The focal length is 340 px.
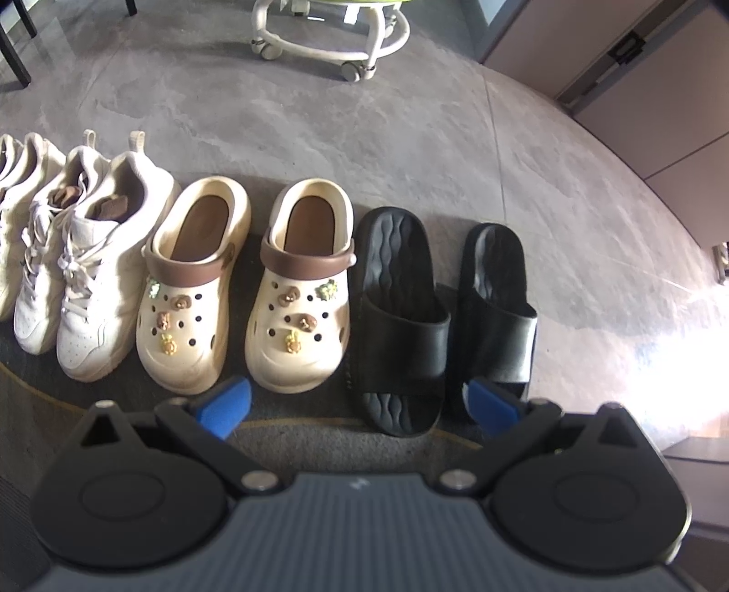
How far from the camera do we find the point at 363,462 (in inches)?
15.13

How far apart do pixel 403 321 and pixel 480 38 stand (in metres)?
0.691

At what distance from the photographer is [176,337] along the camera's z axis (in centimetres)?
30.8

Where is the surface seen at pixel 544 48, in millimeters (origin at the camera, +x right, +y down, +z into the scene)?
(389, -553, 486)

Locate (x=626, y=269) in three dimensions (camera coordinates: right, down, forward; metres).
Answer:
(0.541, -0.075, 0.534)

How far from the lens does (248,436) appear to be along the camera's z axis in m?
0.365

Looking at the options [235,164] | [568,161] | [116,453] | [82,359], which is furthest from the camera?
[568,161]

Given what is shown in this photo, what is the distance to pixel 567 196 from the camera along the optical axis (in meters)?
0.528

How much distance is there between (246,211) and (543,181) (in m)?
0.502

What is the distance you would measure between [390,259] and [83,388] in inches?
17.58

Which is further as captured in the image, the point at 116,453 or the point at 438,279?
the point at 438,279

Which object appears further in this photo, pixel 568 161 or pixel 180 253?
pixel 568 161

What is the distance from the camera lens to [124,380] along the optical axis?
0.341 metres

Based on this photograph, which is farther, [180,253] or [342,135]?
[342,135]

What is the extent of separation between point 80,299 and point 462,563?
40.7cm

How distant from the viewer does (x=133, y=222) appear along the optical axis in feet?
0.947

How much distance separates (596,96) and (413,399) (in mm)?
763

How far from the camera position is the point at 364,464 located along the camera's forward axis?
1.260ft

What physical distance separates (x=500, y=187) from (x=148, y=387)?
0.590 metres

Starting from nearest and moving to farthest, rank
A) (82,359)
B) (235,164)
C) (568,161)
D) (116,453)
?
(116,453)
(82,359)
(235,164)
(568,161)

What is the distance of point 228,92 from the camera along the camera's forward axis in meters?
0.440

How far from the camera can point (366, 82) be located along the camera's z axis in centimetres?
48.7

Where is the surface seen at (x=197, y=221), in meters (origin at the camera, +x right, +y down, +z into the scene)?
(-0.200, -0.102, 0.363)
